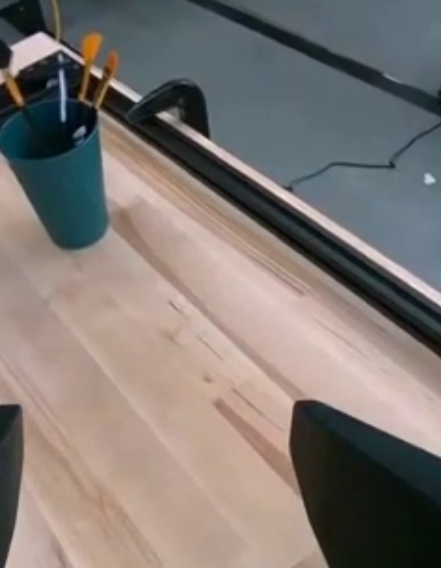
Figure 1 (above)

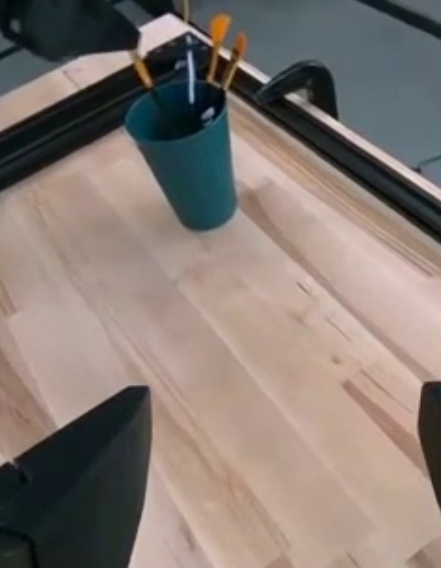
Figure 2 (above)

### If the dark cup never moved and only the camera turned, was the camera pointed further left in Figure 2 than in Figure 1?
yes

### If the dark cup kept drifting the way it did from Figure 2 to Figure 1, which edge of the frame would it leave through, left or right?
left

